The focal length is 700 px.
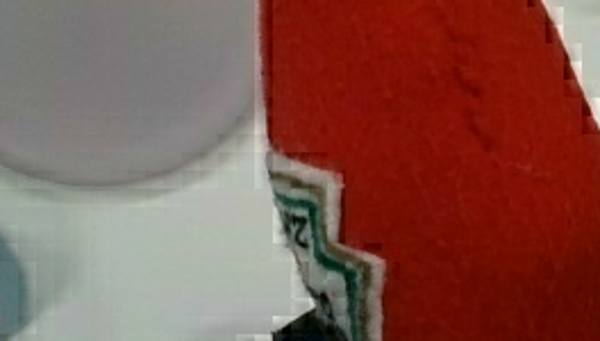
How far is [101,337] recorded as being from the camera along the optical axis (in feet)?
1.393

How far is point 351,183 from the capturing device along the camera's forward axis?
13.6 centimetres

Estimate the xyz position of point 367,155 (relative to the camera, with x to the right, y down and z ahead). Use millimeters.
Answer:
(13, -3, 136)

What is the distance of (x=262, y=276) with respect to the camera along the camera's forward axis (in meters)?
0.428

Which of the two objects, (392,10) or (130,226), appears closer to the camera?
(392,10)

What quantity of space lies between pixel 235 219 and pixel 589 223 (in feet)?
1.022

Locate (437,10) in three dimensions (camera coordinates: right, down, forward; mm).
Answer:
(27, -31, 136)

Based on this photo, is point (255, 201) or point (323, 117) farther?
point (255, 201)

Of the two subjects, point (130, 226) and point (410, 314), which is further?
point (130, 226)

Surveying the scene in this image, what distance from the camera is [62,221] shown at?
1.430ft

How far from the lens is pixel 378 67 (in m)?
0.136

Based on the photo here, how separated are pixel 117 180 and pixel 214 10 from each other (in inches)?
4.71

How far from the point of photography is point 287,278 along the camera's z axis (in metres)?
0.426

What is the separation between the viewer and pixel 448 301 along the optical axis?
135 millimetres

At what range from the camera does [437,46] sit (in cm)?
13.6

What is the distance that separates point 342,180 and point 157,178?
315 millimetres

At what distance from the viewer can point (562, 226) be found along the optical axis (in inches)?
5.38

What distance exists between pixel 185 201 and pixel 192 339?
0.278 feet

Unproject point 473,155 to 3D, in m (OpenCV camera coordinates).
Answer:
(0.034, -0.003, 0.136)

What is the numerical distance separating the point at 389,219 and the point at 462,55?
3.5 centimetres

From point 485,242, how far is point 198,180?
0.317 meters
